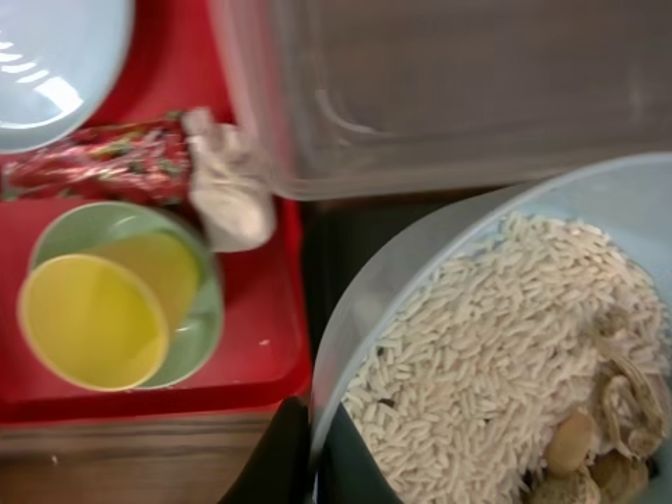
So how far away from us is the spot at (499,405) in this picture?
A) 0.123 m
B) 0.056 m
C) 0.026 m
A)
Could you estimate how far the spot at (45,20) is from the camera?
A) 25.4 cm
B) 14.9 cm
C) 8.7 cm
A)
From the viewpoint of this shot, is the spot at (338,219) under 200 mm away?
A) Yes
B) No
B)
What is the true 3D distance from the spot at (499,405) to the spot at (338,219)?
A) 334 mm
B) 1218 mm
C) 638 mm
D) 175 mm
D)
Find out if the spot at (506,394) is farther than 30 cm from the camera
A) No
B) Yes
A)
